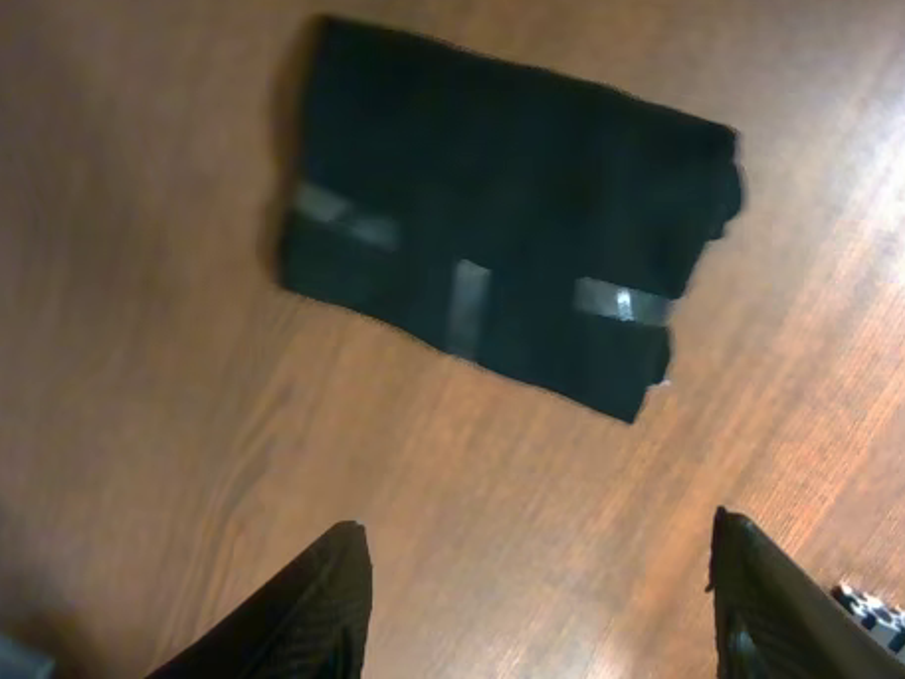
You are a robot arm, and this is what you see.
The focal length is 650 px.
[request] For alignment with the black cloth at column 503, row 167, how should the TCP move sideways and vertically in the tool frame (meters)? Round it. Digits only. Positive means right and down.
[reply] -0.01, -0.02
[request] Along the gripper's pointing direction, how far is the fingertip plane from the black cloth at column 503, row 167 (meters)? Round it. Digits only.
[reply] 0.19
